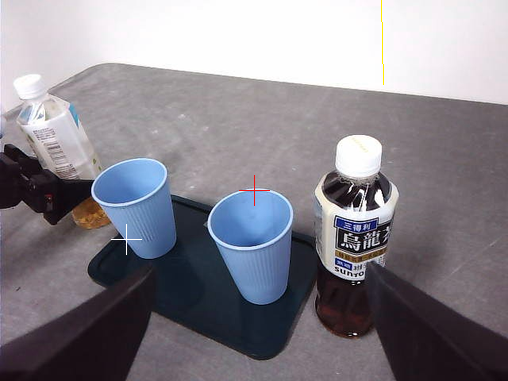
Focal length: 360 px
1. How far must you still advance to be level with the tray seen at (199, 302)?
22.2 centimeters
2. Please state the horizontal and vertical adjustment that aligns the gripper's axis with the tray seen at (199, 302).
left 6.8 centimeters / down 18.9 centimeters
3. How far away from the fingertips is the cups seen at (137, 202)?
28.6 centimeters
